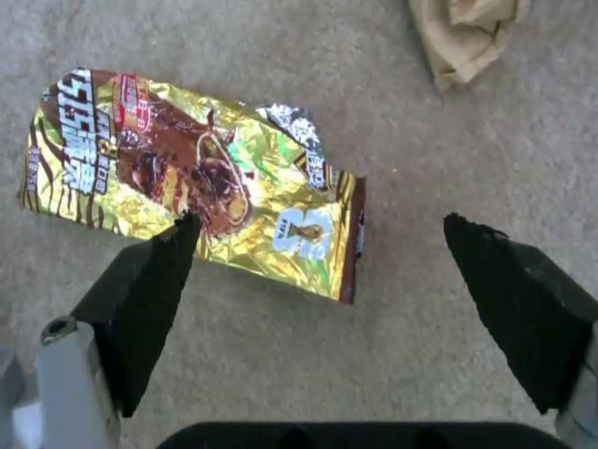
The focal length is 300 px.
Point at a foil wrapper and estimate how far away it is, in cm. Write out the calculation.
Position in the image: (194, 180)
Endpoints: (32, 119), (363, 218)
Apparent span = √((363 - 32)² + (218 - 119)²) = 345 px
Actual span ≈ 17.9 cm
Depth = focal length · actual span / apparent span = 300 · 17.9 / 345 = 15.6 cm
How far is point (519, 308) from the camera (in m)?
0.087
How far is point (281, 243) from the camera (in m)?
0.151
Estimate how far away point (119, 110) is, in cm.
16.3
